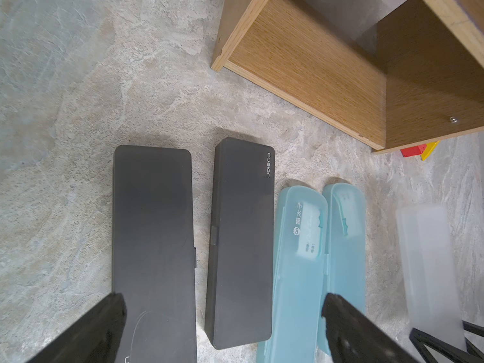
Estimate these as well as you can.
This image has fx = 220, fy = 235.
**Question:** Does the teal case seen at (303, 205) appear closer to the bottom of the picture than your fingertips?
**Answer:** No.

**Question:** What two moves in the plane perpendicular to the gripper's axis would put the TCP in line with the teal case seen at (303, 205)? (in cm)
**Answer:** Move the gripper 9.8 centimeters right and 6.4 centimeters down.

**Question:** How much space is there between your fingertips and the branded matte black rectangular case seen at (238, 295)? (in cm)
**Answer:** The gap is 13.6 centimeters.

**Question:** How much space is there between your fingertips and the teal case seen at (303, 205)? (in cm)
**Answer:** The gap is 20.4 centimeters.

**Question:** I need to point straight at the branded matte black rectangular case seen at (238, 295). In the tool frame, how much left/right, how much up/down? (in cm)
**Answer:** It's 1.3 centimeters right and 10.8 centimeters down.

